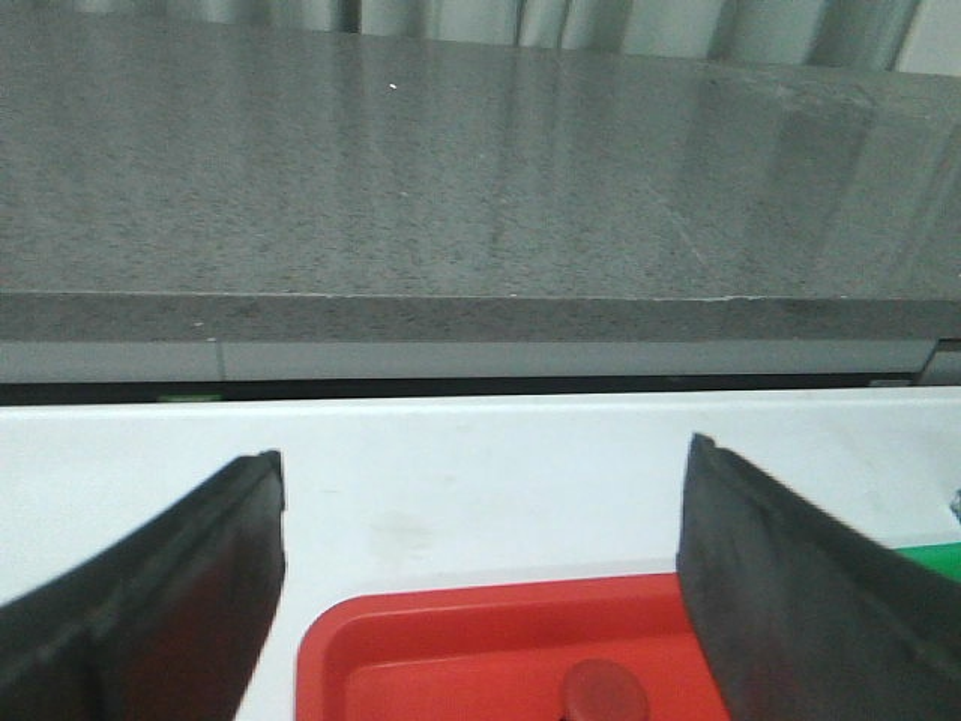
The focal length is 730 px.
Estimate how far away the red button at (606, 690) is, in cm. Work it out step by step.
Actual span ≈ 3.6 cm
Edges: (562, 690), (643, 690)
Span in pixels = 643 − 562 = 81 px
Distance = focal length × actual span / span in pixels = 730 × 3.6 / 81 = 32.4 cm
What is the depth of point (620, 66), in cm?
104.1
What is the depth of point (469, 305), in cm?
53.4
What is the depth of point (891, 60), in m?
1.161
